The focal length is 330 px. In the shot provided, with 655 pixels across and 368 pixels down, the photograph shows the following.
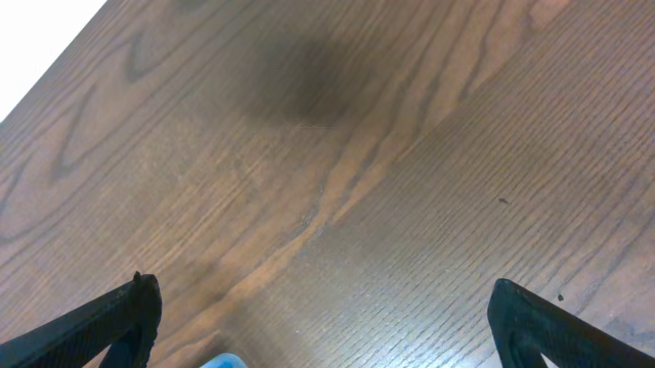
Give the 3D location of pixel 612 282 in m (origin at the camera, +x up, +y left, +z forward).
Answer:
(-0.070, -0.201, 0.229)

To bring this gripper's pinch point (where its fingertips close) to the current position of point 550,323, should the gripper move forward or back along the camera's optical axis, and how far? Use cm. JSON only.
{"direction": "back", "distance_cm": 2.4}

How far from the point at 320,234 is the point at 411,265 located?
0.078 metres

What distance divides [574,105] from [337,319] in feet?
0.806

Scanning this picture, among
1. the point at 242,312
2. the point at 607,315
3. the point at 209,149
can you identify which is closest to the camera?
the point at 607,315

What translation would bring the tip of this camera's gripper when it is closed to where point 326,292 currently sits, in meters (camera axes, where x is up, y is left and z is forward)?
(-0.056, -0.002, 0.180)

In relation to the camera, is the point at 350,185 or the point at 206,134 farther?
the point at 206,134

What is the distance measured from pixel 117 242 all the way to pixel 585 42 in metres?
0.442

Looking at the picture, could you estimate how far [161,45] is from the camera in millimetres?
337

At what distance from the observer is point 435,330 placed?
0.830 feet

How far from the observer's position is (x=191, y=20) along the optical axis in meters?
0.331

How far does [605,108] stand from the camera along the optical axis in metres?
0.240

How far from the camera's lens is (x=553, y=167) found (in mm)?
244

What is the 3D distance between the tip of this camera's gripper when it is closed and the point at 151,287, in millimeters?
48

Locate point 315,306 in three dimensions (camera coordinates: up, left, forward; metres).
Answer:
(-0.103, 0.007, 0.276)

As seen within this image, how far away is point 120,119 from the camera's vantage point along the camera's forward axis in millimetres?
340

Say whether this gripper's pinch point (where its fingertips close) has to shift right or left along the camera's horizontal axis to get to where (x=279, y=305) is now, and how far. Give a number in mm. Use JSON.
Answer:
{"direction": "left", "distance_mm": 38}

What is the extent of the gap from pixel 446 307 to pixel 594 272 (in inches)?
4.10

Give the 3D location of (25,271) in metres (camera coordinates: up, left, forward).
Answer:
(-0.095, 0.319, 0.350)

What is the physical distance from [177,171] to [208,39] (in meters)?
0.133

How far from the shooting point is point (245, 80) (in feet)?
1.020

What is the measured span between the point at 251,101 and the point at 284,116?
36 millimetres

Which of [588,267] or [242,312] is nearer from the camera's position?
[588,267]

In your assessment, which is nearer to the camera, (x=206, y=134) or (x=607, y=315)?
(x=607, y=315)

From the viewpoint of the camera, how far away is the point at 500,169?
253 mm

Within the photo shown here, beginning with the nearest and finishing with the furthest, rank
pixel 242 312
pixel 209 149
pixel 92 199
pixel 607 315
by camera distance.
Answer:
pixel 607 315
pixel 242 312
pixel 209 149
pixel 92 199

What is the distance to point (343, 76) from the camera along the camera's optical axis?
28.9cm
